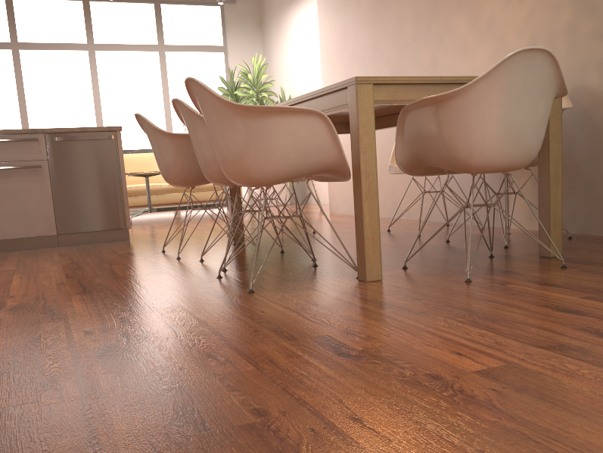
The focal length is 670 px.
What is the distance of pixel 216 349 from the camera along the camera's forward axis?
1798 millimetres

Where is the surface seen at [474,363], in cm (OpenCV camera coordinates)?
(40, 31, 151)

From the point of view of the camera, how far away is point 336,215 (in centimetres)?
684

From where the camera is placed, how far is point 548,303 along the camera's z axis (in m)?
2.08

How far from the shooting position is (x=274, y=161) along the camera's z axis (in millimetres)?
2685

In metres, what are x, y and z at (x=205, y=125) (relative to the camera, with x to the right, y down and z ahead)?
(-0.47, -0.49, 3.33)

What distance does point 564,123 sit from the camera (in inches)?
156

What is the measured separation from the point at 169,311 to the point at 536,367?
4.44 ft

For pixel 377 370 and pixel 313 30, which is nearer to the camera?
pixel 377 370

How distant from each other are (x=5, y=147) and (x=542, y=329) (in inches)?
176

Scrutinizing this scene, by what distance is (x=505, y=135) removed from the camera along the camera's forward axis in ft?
8.46

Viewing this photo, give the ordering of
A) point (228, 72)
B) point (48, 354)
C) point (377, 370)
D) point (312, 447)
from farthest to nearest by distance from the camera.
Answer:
point (228, 72) → point (48, 354) → point (377, 370) → point (312, 447)

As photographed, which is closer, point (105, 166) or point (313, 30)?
point (105, 166)

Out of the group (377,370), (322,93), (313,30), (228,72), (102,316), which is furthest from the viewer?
(228,72)

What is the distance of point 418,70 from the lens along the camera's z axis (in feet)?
17.8

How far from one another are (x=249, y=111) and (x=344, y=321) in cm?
99

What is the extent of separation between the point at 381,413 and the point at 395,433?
0.10 m

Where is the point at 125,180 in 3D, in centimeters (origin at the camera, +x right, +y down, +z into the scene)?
(-140, -36, 542)

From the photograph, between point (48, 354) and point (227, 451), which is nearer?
point (227, 451)

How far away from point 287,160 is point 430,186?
2909 mm

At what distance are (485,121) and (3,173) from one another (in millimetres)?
3867

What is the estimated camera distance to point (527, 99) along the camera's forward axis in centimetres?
256

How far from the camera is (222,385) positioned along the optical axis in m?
1.47
